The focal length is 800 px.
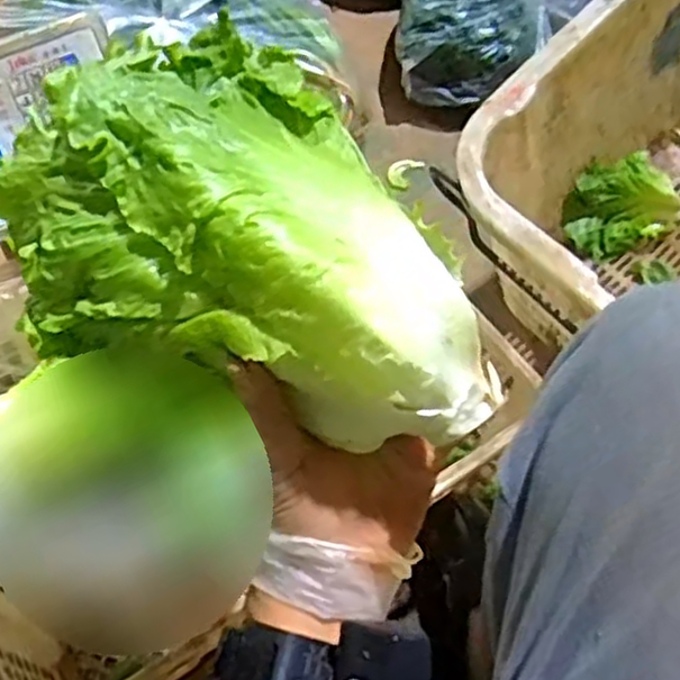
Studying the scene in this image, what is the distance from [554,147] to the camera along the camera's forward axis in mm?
835

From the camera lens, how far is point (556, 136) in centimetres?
81.3

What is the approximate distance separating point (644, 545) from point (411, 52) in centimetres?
83.7

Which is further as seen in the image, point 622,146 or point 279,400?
point 622,146

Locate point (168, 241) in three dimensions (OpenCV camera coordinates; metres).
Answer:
(-0.066, -0.038, 0.303)

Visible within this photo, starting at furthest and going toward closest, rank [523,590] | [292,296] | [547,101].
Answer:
[547,101] > [523,590] > [292,296]

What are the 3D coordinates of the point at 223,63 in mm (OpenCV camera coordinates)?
(-54, -127, 358)

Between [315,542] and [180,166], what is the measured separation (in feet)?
0.531

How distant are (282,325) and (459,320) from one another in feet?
0.224

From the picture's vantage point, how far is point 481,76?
3.545 ft

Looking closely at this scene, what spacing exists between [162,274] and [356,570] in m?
0.148

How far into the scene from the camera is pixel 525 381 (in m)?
0.702

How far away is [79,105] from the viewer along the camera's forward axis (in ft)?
1.027

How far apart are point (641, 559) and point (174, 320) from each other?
0.995ft

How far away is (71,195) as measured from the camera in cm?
32.1

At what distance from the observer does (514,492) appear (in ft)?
1.716

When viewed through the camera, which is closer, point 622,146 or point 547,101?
point 547,101

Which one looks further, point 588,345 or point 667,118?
point 667,118

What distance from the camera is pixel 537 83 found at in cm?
70.7

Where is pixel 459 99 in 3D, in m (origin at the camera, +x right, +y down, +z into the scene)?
(0.164, -0.332, 1.098)

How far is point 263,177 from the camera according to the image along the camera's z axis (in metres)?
0.311

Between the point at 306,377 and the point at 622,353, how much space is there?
24.9 centimetres

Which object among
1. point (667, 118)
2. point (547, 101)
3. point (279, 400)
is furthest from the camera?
point (667, 118)
